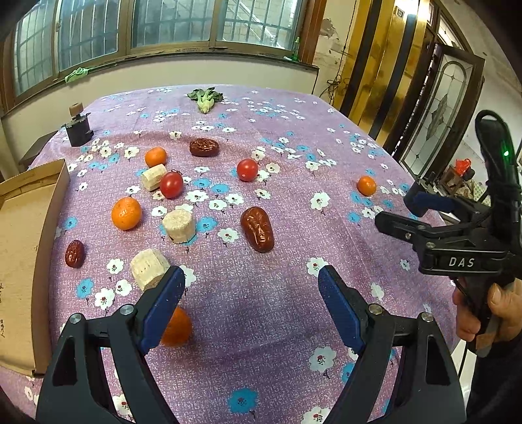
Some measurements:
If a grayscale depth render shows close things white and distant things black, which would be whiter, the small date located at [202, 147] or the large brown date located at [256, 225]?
the large brown date

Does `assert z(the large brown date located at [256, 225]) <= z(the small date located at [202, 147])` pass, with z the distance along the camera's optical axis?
yes

